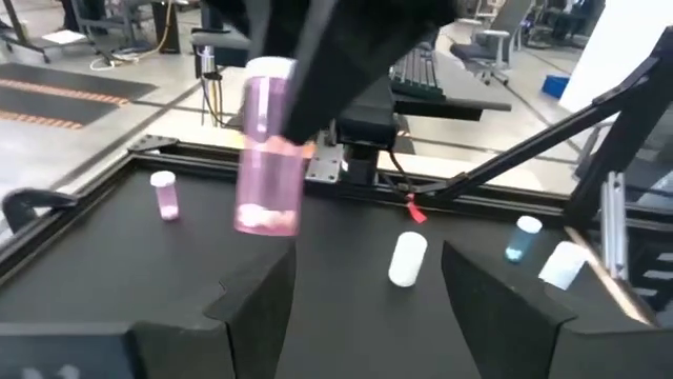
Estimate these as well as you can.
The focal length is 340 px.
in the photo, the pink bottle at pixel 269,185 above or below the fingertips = above
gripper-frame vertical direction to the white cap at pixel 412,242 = down
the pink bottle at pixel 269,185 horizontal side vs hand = left
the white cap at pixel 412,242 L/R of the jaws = right
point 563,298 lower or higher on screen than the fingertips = lower
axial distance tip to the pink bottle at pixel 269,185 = 2.0 cm
